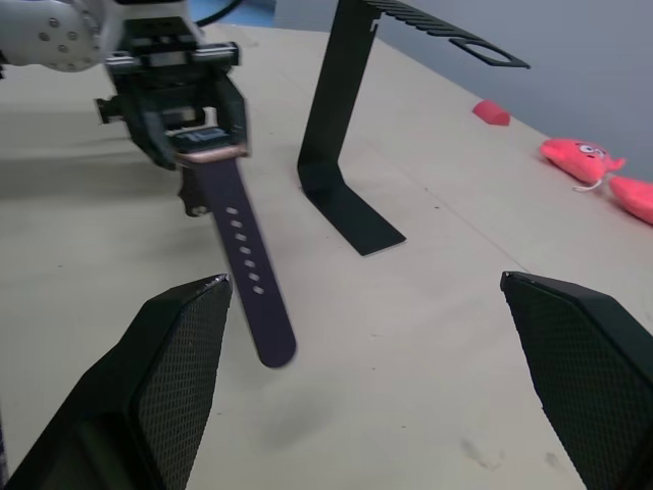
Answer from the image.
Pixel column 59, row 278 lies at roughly ten inches from the camera.
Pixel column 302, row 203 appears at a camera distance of fifteen inches.
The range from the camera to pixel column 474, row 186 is nineteen inches.
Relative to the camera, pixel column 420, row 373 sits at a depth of ten inches.
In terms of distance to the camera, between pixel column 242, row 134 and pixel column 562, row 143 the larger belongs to pixel column 562, row 143.
